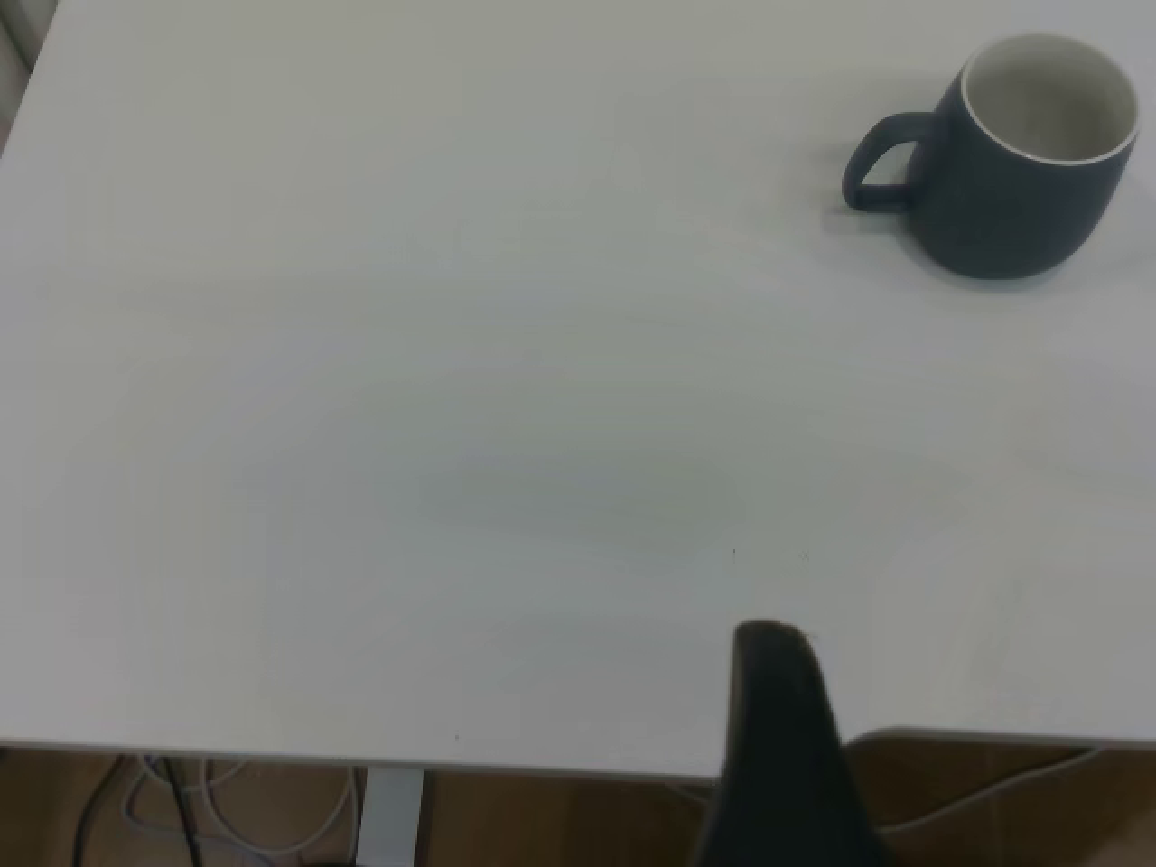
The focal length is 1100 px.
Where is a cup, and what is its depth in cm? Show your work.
Location: (1030, 136)
Opposite edges: (938, 105), (1102, 210)
Apparent span = sqrt((1102 - 938)^2 + (210 - 105)^2) = 195 px
Real span: about 9.0 cm
Distance = focal length * real span / apparent span = 1100 * 9.0 / 195 = 50.8 cm
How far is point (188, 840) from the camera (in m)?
1.185
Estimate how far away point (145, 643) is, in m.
0.475
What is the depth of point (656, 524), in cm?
50.0
